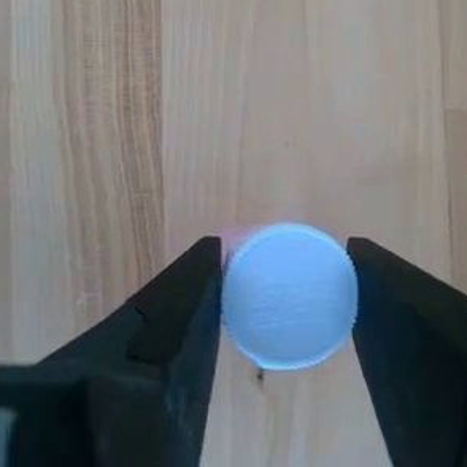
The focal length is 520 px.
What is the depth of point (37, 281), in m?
0.158
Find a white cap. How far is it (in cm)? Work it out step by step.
Pixel: (291, 275)
Opposite edges: (289, 224), (289, 369)
Apparent span = 369 − 224 = 145 px
Actual span ≈ 2.7 cm
Distance from the camera = focal length × actual span ÷ apparent span = 520 × 2.7 ÷ 145 = 9.7 cm
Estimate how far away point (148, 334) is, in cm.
6.6
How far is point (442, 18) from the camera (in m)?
0.175
